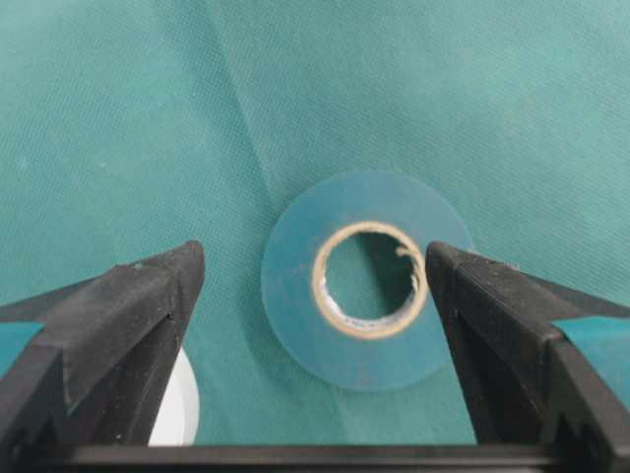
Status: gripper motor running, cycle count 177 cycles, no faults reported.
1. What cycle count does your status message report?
The status message reports a count of 177 cycles.
2. Is the gap between the camera and the teal-green tape roll at (369,349) smaller than 0.52 meters?
Yes
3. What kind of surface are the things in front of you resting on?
They are resting on a green, fabric-like surface.
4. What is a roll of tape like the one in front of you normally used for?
It is normally used for sticking things together or sealing packages.
5. How far from the camera would you say the surface at (485,179) is?
0.225 meters
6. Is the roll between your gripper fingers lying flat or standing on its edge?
The roll is lying flat on its side, with its round face and hole facing up.
